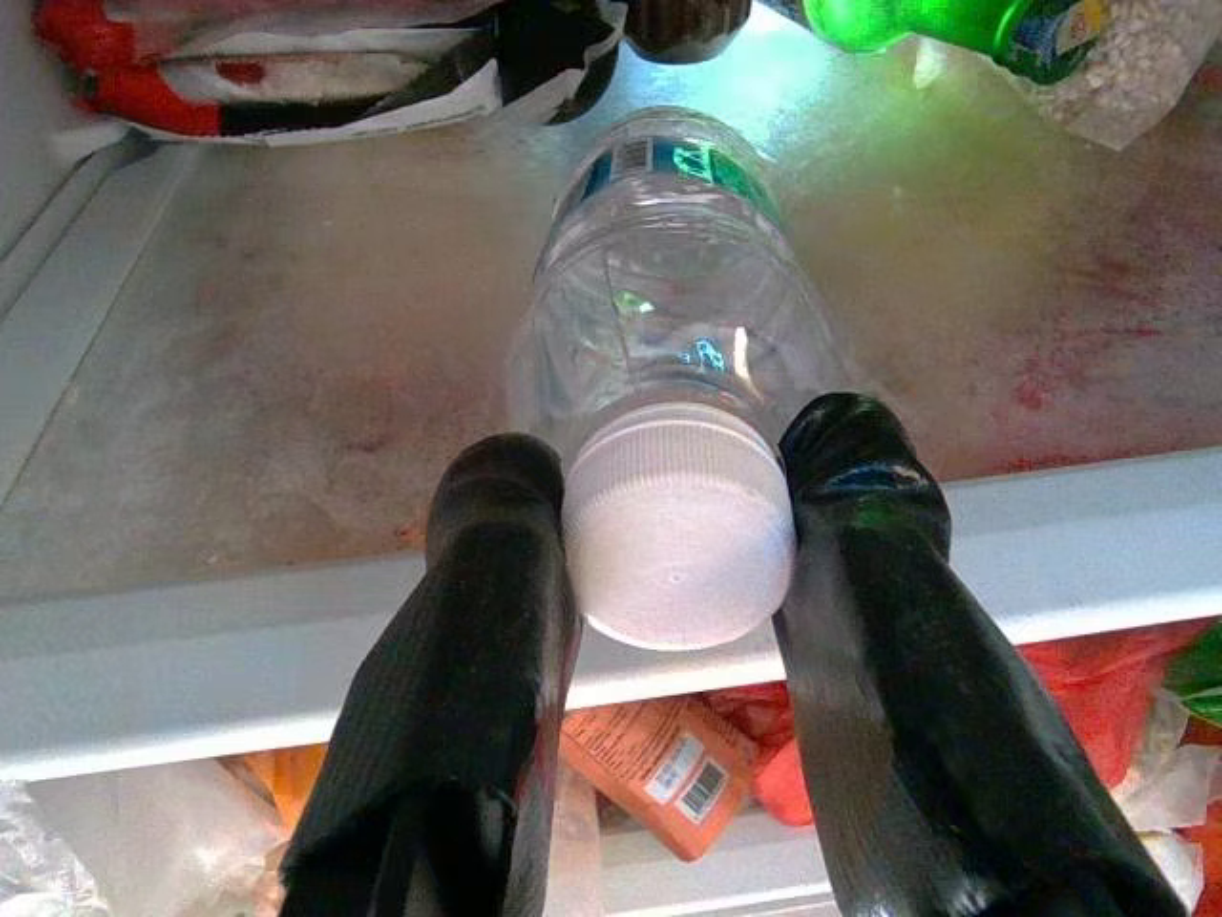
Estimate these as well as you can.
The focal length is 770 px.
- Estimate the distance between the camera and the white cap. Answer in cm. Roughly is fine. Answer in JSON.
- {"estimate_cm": 9}
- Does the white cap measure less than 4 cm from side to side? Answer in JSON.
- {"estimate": true}
